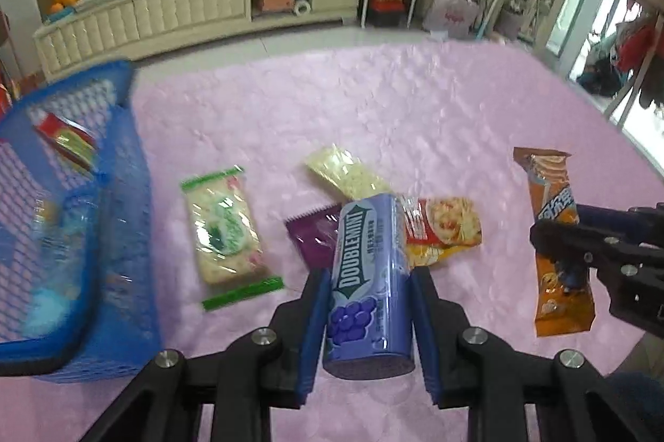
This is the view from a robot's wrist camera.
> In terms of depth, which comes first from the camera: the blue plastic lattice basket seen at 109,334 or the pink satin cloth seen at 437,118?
blue plastic lattice basket
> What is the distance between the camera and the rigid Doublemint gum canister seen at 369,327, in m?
0.095
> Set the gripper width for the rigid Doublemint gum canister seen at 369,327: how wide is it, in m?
0.027
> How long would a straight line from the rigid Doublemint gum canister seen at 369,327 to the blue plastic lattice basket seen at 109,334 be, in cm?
13.7
